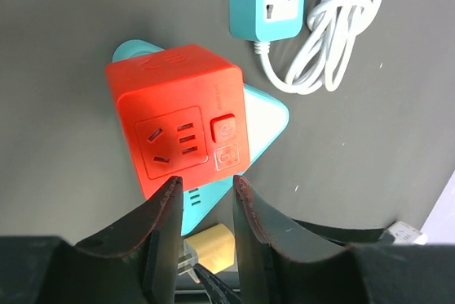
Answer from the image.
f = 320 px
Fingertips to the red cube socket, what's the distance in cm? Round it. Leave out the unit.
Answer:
4
